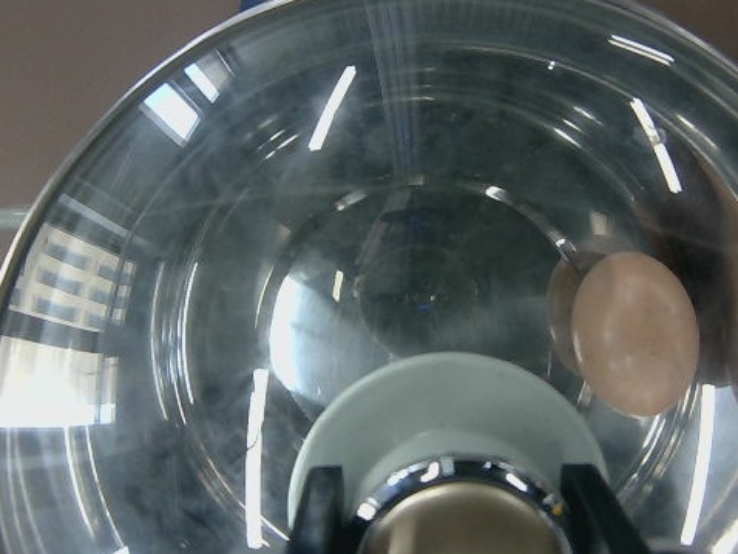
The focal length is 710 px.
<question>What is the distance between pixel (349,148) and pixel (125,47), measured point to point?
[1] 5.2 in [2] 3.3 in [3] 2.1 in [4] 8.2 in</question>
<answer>[1]</answer>
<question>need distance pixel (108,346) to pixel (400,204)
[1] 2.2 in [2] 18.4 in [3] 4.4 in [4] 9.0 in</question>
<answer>[3]</answer>
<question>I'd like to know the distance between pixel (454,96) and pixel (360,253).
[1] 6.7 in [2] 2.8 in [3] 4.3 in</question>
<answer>[2]</answer>
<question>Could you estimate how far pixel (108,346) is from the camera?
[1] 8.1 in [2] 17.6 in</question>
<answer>[1]</answer>
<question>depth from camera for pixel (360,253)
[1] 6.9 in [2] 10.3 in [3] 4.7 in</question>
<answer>[2]</answer>
